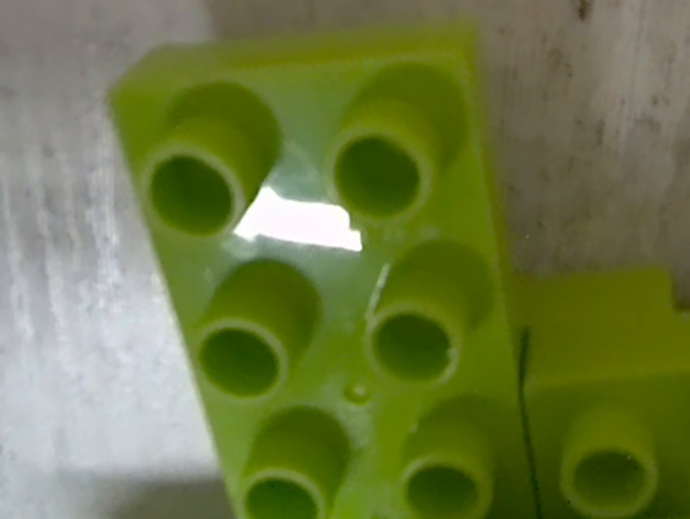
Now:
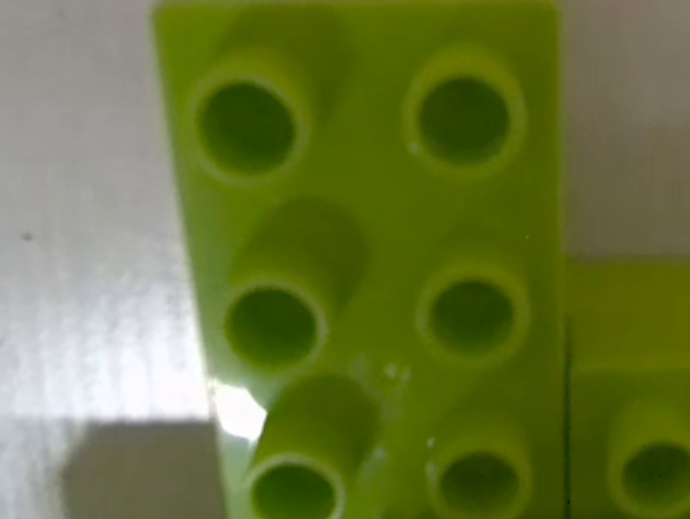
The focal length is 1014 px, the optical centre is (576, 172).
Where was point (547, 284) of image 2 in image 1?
moved
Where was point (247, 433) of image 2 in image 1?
moved
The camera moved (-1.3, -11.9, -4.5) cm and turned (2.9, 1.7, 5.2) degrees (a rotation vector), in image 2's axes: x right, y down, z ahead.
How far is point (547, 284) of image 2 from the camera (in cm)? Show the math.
Match in image 1: it moved, so can't triangulate
Estimated depth ~ 8.7 cm
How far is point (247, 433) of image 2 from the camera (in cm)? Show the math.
Match in image 1: it moved, so can't triangulate
Estimated depth ~ 9.0 cm
